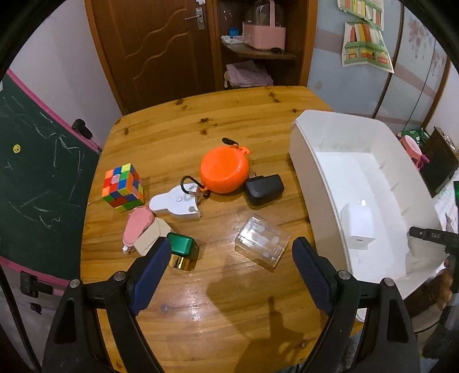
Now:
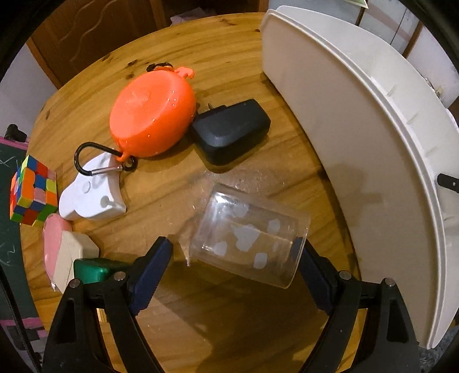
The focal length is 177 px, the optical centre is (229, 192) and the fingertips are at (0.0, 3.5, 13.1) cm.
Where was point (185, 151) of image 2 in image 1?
[238, 195]
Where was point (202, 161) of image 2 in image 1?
[246, 202]
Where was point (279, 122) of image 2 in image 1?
[290, 187]
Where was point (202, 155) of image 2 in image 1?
[247, 199]
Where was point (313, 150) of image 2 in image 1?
[305, 206]
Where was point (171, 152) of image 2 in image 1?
[230, 194]
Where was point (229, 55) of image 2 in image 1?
[270, 134]
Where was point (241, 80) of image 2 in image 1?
[275, 157]
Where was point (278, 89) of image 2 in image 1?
[294, 167]
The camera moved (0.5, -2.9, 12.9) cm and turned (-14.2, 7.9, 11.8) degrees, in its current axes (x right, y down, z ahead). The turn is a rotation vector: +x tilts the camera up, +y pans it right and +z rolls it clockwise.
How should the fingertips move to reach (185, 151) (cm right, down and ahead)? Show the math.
Same point in image 1: (238, 195)
Lens distortion: small
Corrected for the turn = (238, 195) rotated by (14.2, -7.9, -11.8) degrees = (209, 151)
Parallax in x = 209 - 185 = 24 px
Pixels from centre = 209 - 229 = -20 px
Depth = (focal length * move right - pixels from centre * move ahead) / parallax = (177 * 0.5 - (-20) * 12.9) / 24 = (88.5 - (-258)) / 24 = 346.5 / 24 = 14.4 cm
Right of the camera = (x - centre x) * depth / focal length = (185 - 229) * 14.4 / 177 = -3.6 cm
Down from the camera = (y - centre y) * depth / focal length = (151 - 192) * 14.4 / 177 = -3.3 cm
From the fingertips = (right, down, depth) - fingertips = (-3.6, -3.3, 14.4) - (0.0, 3.5, 13.1) = (-3.6, -6.8, 1.3) cm
Would closing now pinch that exact spot? no
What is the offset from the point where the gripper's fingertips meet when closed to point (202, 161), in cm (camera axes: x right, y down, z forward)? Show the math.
Same point in image 1: (246, 202)
Lens distortion: small
Corrected for the turn = (246, 202) rotated by (14.2, -7.9, -11.8) degrees = (219, 157)
Parallax in x = 219 - 202 = 17 px
Pixels from centre = 219 - 229 = -10 px
Depth = (focal length * move right - pixels from centre * move ahead) / parallax = (177 * 0.5 - (-10) * 12.9) / 17 = (88.5 - (-129)) / 17 = 217.5 / 17 = 12.8 cm
Right of the camera ~ -2.1 cm
Down from the camera ~ -2.3 cm
From the fingertips = (right, down, depth) - fingertips = (-2.1, -2.3, 12.8) - (0.0, 3.5, 13.1) = (-2.1, -5.8, -0.3) cm
Would closing now pinch that exact spot? no
